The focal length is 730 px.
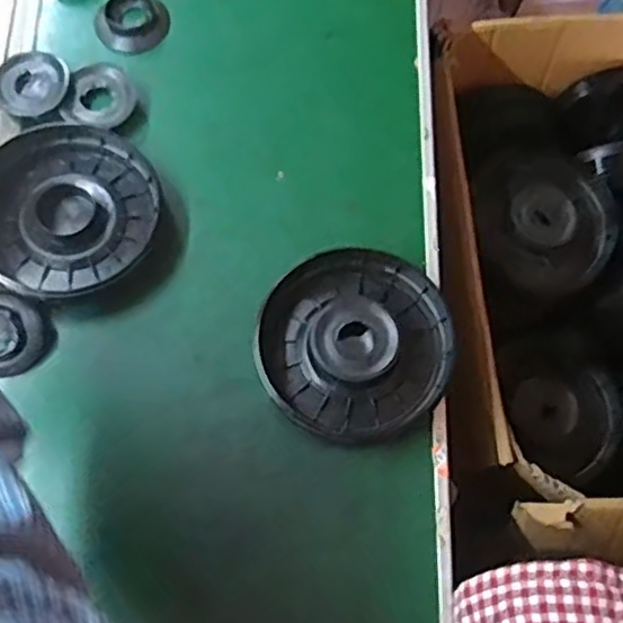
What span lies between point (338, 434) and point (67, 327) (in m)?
0.218

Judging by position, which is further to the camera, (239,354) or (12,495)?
(239,354)

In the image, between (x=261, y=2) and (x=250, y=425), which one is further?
(x=261, y=2)

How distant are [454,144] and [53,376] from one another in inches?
15.40

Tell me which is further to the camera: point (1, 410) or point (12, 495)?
point (1, 410)

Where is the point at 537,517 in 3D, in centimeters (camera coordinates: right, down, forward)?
(17.2, 15.7, 53.9)

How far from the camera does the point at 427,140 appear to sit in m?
0.602

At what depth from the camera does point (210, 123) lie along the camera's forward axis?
602 millimetres

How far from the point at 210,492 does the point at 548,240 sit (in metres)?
0.385

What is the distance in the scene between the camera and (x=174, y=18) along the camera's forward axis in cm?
64.8

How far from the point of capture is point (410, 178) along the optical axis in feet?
1.965

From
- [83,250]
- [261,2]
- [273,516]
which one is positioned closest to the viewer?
[273,516]

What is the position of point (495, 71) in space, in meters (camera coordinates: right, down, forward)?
(0.187, -0.241, 0.759)

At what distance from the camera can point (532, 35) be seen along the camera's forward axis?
73.8 cm

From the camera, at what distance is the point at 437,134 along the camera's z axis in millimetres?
628

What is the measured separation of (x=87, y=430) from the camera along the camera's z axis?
0.506 m

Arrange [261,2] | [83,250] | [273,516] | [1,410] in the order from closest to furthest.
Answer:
[1,410] < [273,516] < [83,250] < [261,2]

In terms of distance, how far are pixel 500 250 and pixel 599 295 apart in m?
0.114

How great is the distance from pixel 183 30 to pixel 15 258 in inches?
9.78

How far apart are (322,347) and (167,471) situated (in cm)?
13.8

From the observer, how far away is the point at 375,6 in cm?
66.9

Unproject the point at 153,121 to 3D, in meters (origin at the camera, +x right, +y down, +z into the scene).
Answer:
(-0.128, -0.153, 0.605)

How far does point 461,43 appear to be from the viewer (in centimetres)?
71.3
